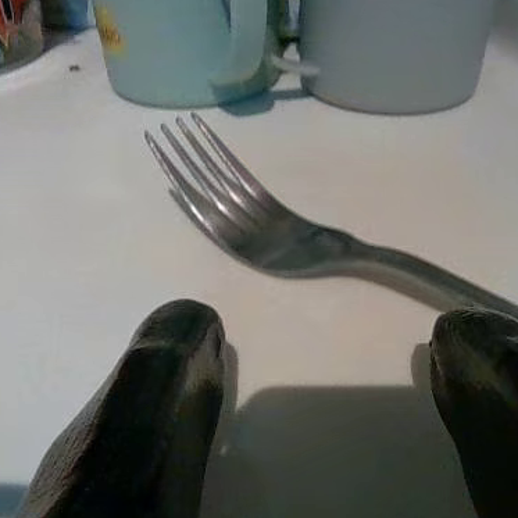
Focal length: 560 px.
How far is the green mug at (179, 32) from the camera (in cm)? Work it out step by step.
Real size ~ 7.5 cm
Edge pixels: (100, 32), (281, 32)
Size in pixels = 281 - 100 = 181 px
Depth = focal length * real size / size in pixels = 560 * 7.5 / 181 = 23.2 cm
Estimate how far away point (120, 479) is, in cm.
6.1
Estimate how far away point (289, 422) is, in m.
0.109
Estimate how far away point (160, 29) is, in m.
0.216
